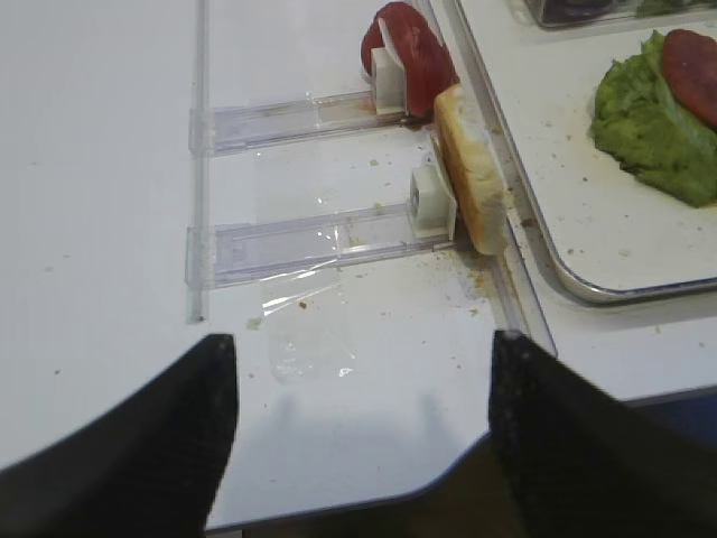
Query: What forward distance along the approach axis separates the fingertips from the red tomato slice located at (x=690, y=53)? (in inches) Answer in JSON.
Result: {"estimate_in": 8.8}
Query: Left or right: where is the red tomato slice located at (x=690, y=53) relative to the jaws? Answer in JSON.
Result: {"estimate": "right"}
